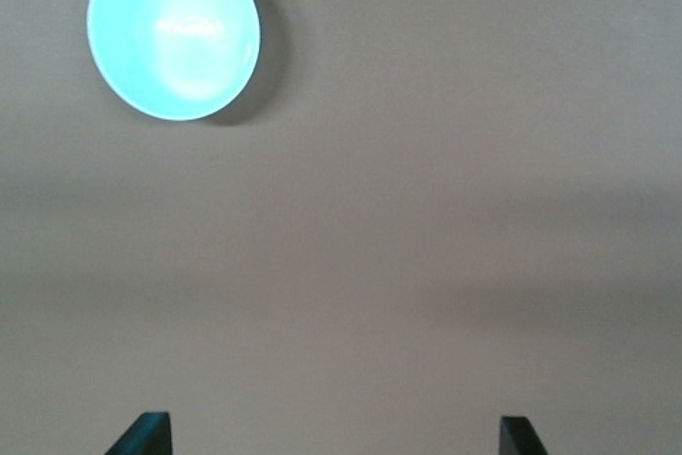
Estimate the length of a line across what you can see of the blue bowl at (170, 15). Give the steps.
True size ≈ 11.7 cm
Edges: (88, 30), (259, 30)
Apparent size = 259 − 88 = 171 px
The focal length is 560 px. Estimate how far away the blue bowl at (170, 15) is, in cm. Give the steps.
Distance = focal length × true size ÷ apparent size = 560 × 11.7 ÷ 171 = 38.3 cm
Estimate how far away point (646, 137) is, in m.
0.43
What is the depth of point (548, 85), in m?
0.43
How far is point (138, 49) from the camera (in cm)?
41.3
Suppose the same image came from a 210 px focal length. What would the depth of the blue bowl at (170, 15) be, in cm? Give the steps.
Distance = focal length × true size ÷ apparent size = 210 × 11.7 ÷ 171 = 14.4 cm
